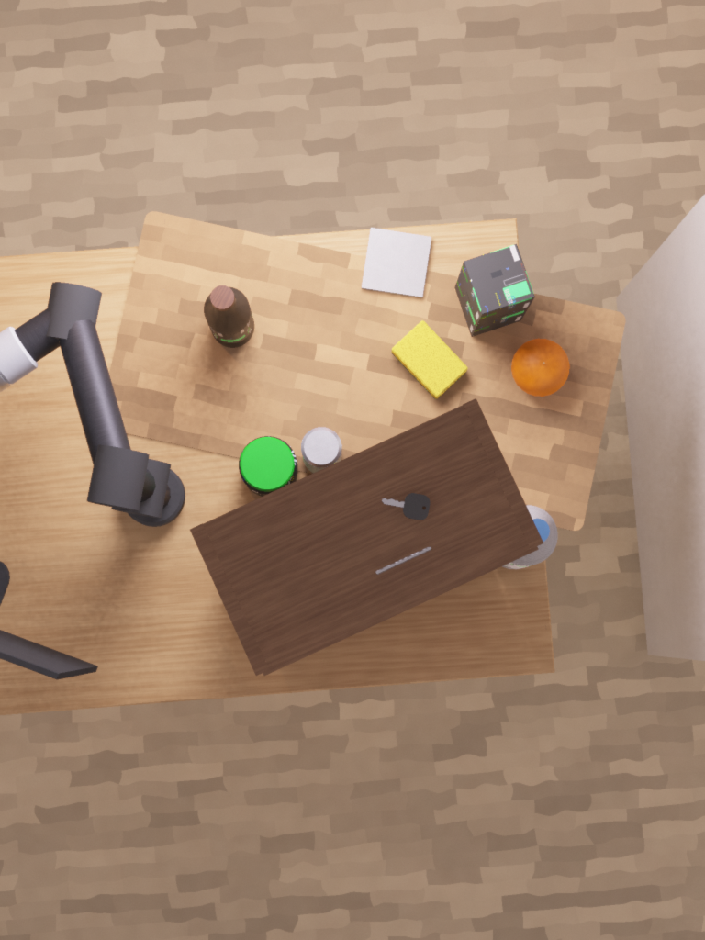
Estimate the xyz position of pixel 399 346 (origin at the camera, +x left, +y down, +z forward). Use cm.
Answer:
(-6.4, -16.7, 254.4)

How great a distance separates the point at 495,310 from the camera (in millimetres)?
2392

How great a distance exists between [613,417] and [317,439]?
1.090 metres

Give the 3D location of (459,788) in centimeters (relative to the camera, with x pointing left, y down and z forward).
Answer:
(-19.0, 56.5, 333.1)

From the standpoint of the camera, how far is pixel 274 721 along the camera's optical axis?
3338 millimetres

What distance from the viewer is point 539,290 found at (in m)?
3.404

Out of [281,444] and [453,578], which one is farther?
[281,444]

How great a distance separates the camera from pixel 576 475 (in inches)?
100.87

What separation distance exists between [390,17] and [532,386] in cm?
118.8

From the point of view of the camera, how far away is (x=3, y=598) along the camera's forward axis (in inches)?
100.08

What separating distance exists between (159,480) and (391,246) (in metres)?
0.487

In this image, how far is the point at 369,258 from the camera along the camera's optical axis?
257.4 cm

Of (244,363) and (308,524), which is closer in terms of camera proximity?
(308,524)

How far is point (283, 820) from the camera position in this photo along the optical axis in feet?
10.907

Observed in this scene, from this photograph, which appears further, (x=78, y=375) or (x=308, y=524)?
(x=78, y=375)

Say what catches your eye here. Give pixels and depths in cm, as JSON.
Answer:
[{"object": "box", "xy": [494, 290], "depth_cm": 238.8}, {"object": "tile", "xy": [396, 262], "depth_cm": 257.4}]

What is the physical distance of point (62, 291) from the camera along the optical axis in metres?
2.329

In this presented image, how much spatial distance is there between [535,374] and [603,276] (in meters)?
0.955
